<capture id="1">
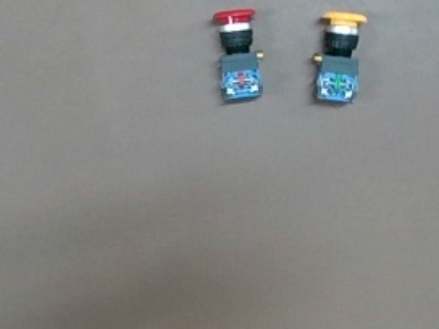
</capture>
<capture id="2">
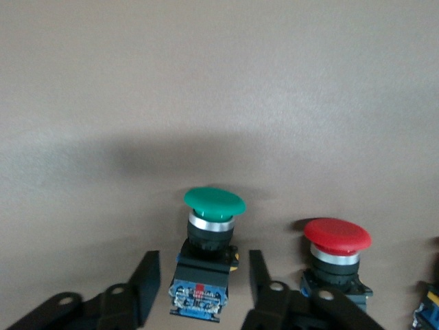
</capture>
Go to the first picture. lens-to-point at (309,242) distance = 58.5 centimeters
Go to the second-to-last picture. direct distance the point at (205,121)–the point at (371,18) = 17.6 centimeters
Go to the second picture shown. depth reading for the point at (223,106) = 17.2 centimeters
